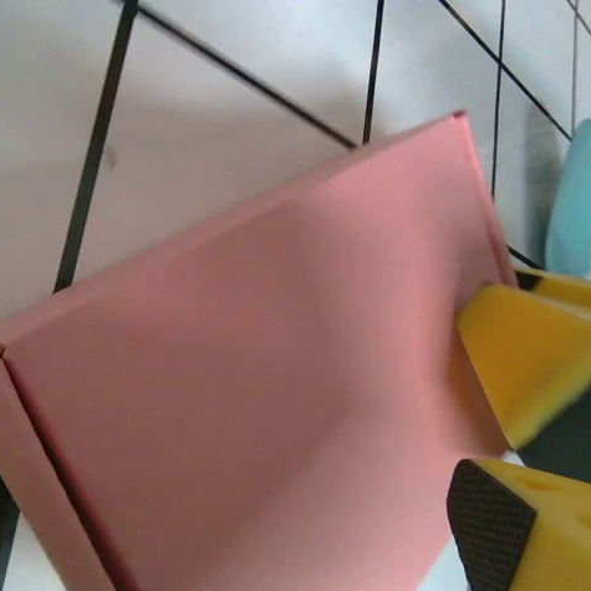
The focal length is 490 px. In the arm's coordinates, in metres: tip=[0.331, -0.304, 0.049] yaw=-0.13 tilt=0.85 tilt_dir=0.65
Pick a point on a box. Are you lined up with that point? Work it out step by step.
Box: at (250, 398)
Going straight down, the gripper lands at: (223, 478)
Gap right in the picture ≈ 0.006 m
Gap up in the picture ≈ 0.015 m
Picture right, in the arm's axes = (cos(yaw), sin(yaw)) = (cos(-0.13), sin(-0.13)) = (0.992, -0.130)
Picture up, in the arm's axes = (-sin(yaw), cos(yaw)) = (0.130, 0.992)
Move = gap right × picture right + gap up × picture up = 0.006 × (0.992, -0.130) + 0.015 × (0.130, 0.992) = (0.008, 0.014) m
New position = tip + move = (0.331, -0.304) + (0.008, 0.014) = (0.339, -0.290) m
Distance to move = √(0.008² + 0.014²) = 0.016 m
Lined up (within 0.02 m)? 0.016 < 0.02, so yes
